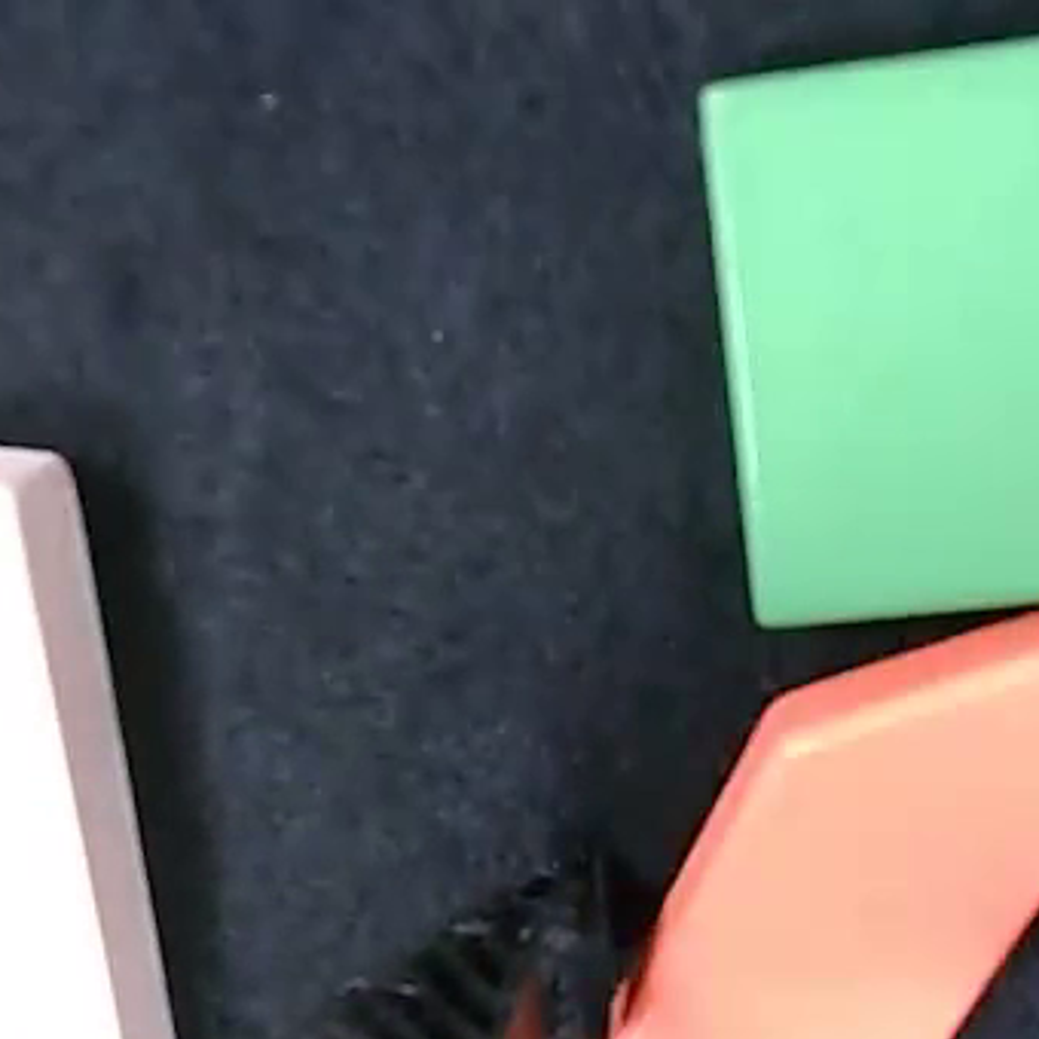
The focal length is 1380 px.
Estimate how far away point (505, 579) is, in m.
0.11
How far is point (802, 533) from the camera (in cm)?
9.5
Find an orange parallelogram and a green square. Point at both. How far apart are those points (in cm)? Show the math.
Orange parallelogram: at (912, 796), depth ≈ 10.2 cm
Green square: at (1006, 258), depth ≈ 8.7 cm
Difference across the image ≈ 3.5 cm
Depth difference = 10.2 − 8.7 = 1.5 cm
Total distance = √(difference across the image² + depth difference²) = √(3.5² + 1.5²) = 3.8 cm
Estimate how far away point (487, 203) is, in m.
0.10
